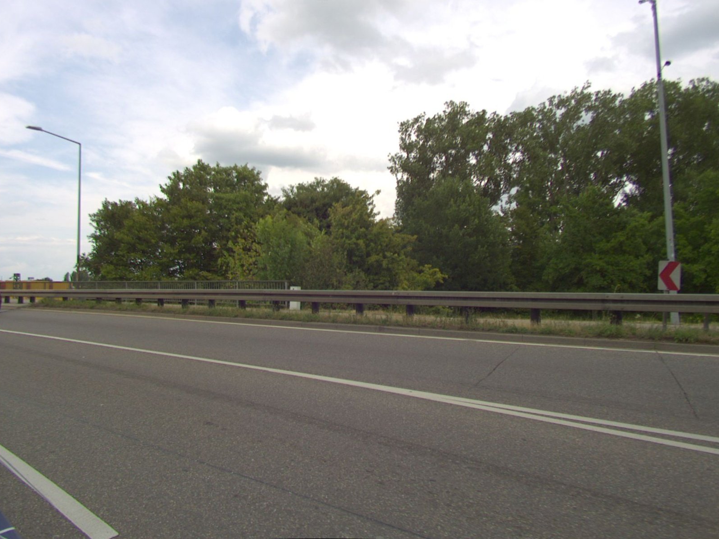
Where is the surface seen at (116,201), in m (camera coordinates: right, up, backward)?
(-15.34, 4.16, -27.21)

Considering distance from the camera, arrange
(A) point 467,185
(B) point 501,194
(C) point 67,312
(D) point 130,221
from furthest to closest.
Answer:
(B) point 501,194
(A) point 467,185
(D) point 130,221
(C) point 67,312

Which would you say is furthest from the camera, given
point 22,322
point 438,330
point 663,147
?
point 663,147

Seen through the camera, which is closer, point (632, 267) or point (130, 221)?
point (130, 221)

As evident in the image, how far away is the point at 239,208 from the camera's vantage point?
26.2 meters

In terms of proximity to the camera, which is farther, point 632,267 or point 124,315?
point 632,267

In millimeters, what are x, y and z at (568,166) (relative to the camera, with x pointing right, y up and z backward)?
(30760, 14720, -68808)

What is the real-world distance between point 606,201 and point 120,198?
3950 centimetres

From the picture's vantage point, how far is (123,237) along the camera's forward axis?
25239 mm

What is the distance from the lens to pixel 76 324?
403 inches

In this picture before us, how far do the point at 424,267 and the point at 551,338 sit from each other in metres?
13.4

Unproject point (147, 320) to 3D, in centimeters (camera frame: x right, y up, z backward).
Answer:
(-532, -125, -1088)

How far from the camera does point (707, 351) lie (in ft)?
22.9

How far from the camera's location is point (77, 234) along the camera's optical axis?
23.2 meters

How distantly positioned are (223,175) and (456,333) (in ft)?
77.7

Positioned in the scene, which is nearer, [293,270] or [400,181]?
[293,270]

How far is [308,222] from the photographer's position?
26.5 meters

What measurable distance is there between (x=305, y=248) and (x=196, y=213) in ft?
30.9

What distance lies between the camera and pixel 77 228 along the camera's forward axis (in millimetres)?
23245

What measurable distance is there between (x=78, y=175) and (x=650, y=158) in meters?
69.7

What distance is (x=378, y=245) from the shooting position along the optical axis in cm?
1952

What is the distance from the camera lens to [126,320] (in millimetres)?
10937

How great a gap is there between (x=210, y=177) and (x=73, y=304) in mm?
14562
